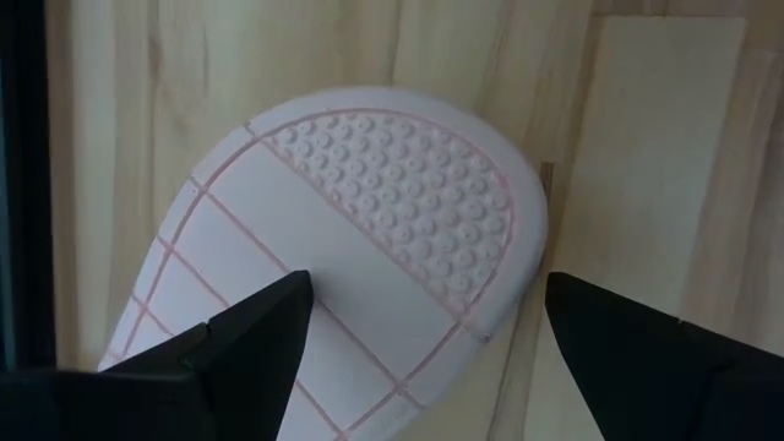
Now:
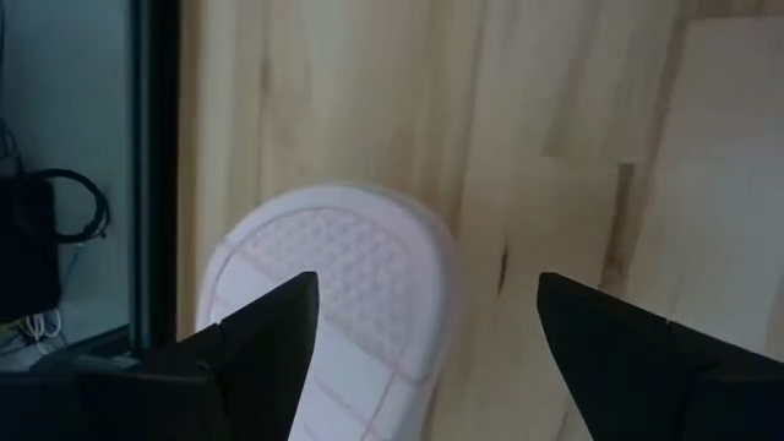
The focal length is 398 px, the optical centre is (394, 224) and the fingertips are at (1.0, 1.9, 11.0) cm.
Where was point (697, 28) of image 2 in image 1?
[611, 24]
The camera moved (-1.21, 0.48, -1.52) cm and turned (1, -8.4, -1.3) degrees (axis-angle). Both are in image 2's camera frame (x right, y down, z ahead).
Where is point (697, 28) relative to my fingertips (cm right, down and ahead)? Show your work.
Same point in image 1: (611, 24)
Lens distortion: small
Corrected for the turn = (611, 24) rotated by (-1, 8.4, 1.3) degrees = (696, 19)
Disparity in y = 19 − 28 = -9 px, too small to triangulate
Depth by eye ≈ 13.7 cm
Right of the camera ≈ 10.6 cm
Down from the camera ≈ -6.8 cm
Offset = (right, down, depth) − fingertips = (10.6, -6.8, 13.7) − (1.0, 1.9, 11.0) = (9.6, -8.7, 2.7) cm
Would closing now pinch that exact spot? no
